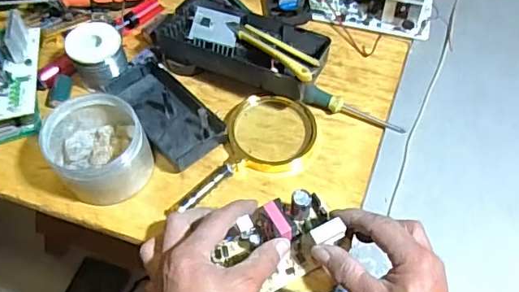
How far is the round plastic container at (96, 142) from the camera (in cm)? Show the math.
Edge pixels: (39, 148), (151, 148)
True span ≈ 10.3 cm
Span in the image = 151 − 39 = 112 px
Focal length ≈ 500 px
Distance from the camera = focal length × true span ÷ span in the image = 500 × 10.3 ÷ 112 = 46.0 cm
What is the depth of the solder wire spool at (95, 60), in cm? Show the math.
Edge pixels: (80, 23), (114, 79)
True span ≈ 6.6 cm
Span in the image = √((114 − 80)² + (79 − 23)²) = 66 px
Distance from the camera = focal length × true span ÷ span in the image = 500 × 6.6 ÷ 66 = 50.0 cm
